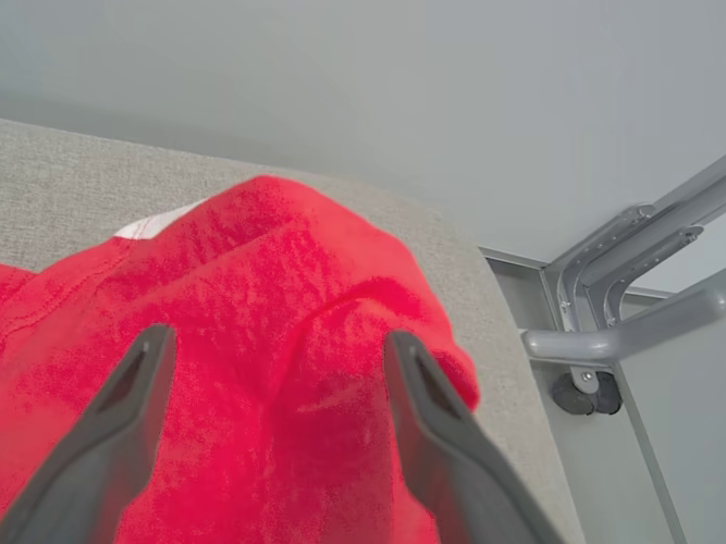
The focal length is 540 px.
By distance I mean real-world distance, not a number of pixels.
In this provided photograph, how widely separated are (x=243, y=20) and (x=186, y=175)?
271 millimetres

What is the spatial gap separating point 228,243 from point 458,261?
234 millimetres

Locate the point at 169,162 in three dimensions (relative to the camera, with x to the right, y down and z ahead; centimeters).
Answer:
(-10.9, -6.2, 29.2)

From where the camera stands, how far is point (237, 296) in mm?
132

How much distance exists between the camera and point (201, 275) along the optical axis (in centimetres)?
13.7

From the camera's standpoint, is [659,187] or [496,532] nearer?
[496,532]

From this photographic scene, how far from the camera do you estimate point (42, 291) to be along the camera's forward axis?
0.187 metres

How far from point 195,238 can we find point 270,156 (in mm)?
506

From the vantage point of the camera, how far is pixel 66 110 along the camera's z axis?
540mm

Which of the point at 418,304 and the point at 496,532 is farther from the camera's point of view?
the point at 418,304

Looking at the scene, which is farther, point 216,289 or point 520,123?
point 520,123

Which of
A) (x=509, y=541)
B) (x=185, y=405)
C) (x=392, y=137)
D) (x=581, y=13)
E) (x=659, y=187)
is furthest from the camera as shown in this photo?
(x=659, y=187)

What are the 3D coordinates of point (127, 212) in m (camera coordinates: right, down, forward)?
(-0.115, -0.030, 0.251)

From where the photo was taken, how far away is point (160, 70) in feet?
1.717

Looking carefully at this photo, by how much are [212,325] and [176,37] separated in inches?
17.99

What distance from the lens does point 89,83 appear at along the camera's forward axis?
51.9 centimetres

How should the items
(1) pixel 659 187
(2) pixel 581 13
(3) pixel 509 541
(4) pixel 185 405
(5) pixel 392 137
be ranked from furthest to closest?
(1) pixel 659 187, (5) pixel 392 137, (2) pixel 581 13, (4) pixel 185 405, (3) pixel 509 541

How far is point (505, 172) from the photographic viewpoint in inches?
28.77

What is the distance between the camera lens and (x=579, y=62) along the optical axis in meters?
0.597

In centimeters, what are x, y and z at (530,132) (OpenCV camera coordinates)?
(19.4, -16.4, 67.4)

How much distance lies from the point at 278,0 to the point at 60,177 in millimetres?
316

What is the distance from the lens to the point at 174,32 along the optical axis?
491mm

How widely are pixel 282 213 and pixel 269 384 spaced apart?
4.8 centimetres
